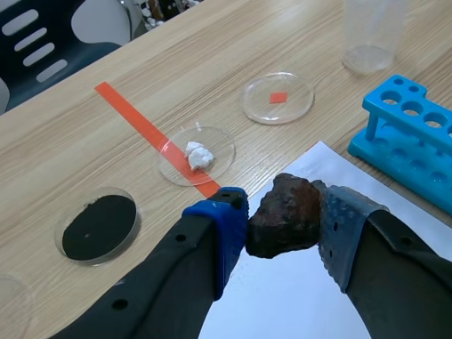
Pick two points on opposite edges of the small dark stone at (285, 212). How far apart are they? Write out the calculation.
Actual size ≈ 3.4 cm
Edge pixels: (281, 253), (289, 174)
Apparent size = √((289 − 281)² + (253 − 174)²) = 79 px
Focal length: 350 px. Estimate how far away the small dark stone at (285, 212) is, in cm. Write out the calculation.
Distance from the camera = focal length × actual size / apparent size = 350 × 3.4 / 79 = 15.1 cm
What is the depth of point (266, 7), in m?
0.571
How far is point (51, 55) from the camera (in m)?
1.091
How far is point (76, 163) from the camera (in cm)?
43.1
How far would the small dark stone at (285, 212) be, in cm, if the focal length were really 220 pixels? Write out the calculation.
Distance from the camera = focal length × actual size / apparent size = 220 × 3.4 / 79 = 9.5 cm
